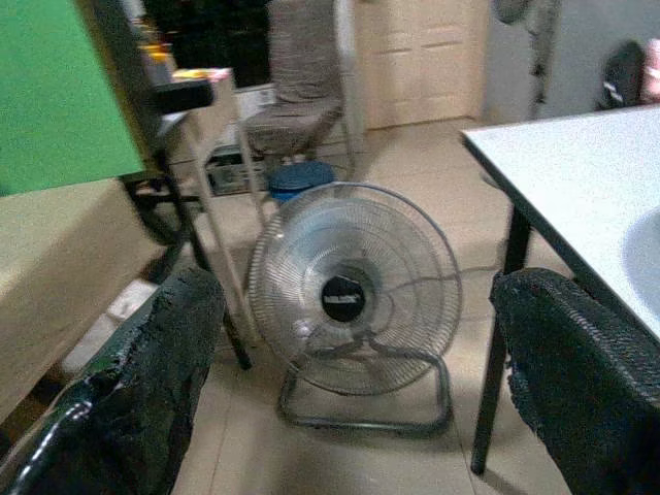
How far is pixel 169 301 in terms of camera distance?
0.255 feet

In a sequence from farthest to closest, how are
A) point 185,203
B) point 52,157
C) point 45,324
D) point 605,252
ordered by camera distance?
1. point 185,203
2. point 52,157
3. point 45,324
4. point 605,252

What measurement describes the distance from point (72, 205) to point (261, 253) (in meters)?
0.408

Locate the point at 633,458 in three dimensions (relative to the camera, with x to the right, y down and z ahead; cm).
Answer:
(4.4, 3.1, 6.0)

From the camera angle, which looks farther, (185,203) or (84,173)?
(185,203)

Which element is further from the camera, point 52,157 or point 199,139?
point 199,139

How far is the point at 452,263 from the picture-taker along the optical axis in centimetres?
80.8

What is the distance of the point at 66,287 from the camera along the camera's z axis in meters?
0.466

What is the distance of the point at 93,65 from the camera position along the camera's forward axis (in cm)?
50.6

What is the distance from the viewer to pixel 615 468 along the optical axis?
63mm

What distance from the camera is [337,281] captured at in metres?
0.827

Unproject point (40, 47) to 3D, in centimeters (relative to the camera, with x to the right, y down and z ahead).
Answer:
(-34.4, -23.2, 49.7)

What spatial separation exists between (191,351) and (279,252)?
0.814 metres

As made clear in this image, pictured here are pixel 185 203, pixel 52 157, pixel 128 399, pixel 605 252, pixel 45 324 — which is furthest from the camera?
pixel 185 203

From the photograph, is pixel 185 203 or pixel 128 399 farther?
pixel 185 203

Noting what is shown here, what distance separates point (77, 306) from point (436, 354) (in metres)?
0.636

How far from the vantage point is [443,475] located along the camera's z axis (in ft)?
2.724

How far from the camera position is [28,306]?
1.366 ft

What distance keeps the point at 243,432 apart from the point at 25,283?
2.315ft

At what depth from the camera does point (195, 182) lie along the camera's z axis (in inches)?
36.25

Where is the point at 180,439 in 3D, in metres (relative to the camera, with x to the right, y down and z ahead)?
(-0.027, 0.036, 0.076)

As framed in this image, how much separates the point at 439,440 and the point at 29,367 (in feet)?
2.519

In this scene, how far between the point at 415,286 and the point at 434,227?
12.3cm
